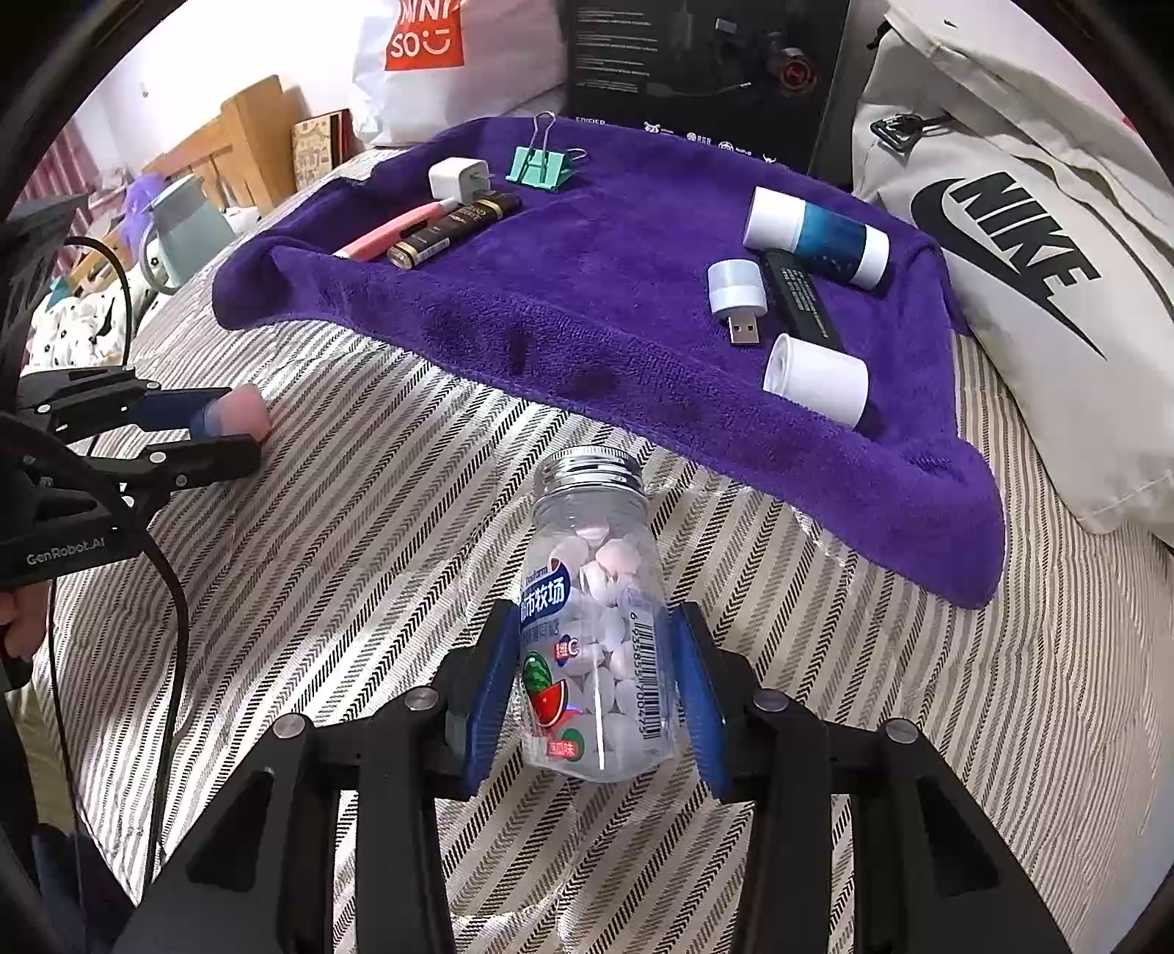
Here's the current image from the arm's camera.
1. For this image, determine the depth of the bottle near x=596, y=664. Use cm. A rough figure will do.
9cm
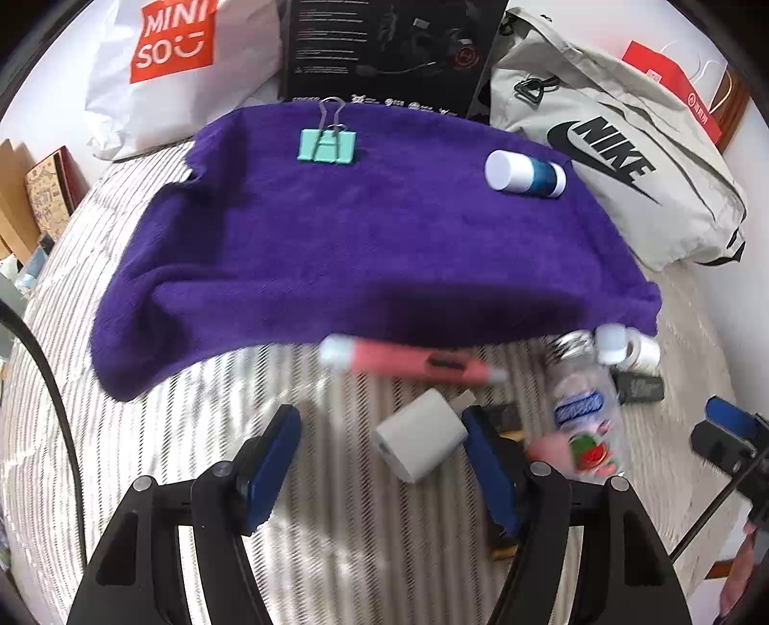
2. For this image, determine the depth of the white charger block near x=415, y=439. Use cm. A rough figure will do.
10cm
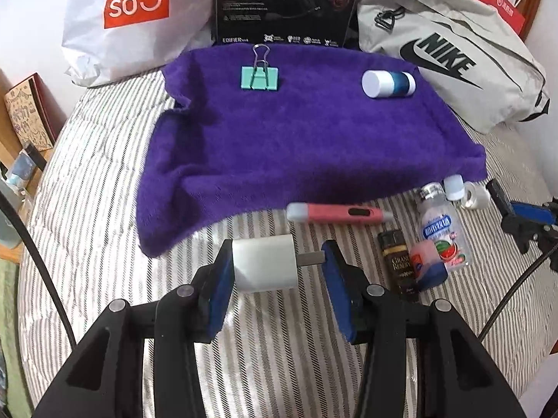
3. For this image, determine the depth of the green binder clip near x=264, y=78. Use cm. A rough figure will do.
25cm
